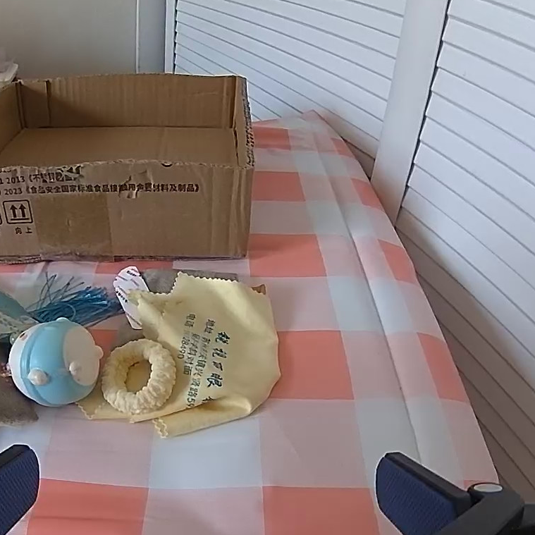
(1) Is the yellow cloth at (217, 327) on the right-hand or left-hand side of the cardboard box at (111, 165) in this picture?
Solution: right
(2) Along the horizontal axis of the image, is the yellow cloth at (217, 327) left or right of the round blue-and-white toy?
Solution: right
(3) Does the width of the round blue-and-white toy fall short of 3 inches?
Solution: yes
(4) Taking the round blue-and-white toy as the starting point, is the cardboard box at (111, 165) up or down in the frame?
Solution: up
